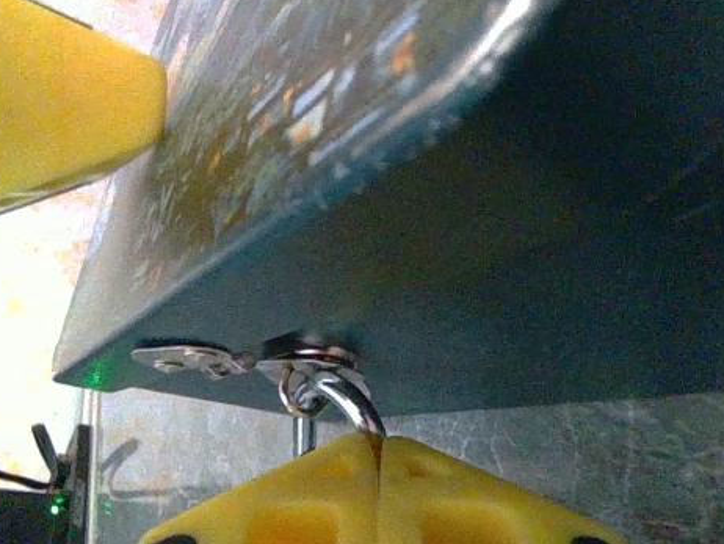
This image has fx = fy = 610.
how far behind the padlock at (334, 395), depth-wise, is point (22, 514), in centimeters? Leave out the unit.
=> 33.2
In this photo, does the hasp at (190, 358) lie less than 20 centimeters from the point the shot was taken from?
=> Yes
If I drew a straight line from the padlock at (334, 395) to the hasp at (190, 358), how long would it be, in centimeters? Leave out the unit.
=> 2.4
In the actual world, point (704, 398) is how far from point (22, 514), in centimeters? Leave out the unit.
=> 45.9
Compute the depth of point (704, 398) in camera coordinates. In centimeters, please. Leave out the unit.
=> 8.9
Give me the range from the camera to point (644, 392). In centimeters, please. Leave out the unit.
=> 9.4
